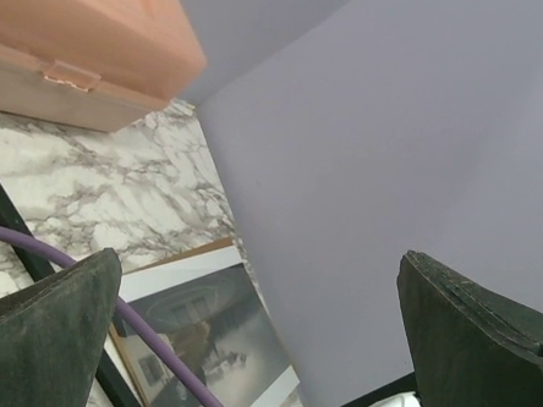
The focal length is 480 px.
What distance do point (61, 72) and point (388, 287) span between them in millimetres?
654

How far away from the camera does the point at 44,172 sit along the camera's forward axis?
636mm

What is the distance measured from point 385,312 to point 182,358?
0.402 metres

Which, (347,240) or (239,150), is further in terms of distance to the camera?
(239,150)

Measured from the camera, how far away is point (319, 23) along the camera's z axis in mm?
1033

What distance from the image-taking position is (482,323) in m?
0.087

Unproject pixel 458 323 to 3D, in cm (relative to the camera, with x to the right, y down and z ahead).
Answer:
(3.9, 2.5, 9.9)

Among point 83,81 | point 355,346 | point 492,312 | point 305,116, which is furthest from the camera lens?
point 305,116

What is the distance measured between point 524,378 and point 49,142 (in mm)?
700

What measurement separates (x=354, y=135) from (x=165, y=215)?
40.9cm

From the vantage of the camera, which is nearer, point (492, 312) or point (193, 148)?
point (492, 312)

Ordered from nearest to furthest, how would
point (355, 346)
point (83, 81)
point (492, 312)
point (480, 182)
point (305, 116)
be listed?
point (492, 312) < point (83, 81) < point (480, 182) < point (355, 346) < point (305, 116)

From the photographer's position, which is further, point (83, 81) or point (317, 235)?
point (317, 235)

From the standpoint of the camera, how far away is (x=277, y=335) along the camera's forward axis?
957 mm

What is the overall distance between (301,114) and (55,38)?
0.584m

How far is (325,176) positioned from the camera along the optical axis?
98.8 centimetres

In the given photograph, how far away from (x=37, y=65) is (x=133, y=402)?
1.331 ft

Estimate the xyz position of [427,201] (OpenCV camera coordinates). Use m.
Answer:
(0.289, -0.004, 0.880)

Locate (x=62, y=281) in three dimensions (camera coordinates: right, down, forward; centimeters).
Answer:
(-4.9, 1.8, 11.3)

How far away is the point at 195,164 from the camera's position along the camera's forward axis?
39.84 inches

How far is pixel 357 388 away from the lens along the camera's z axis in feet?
2.971

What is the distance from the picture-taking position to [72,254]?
2.003 feet

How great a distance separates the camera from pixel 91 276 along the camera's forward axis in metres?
0.125
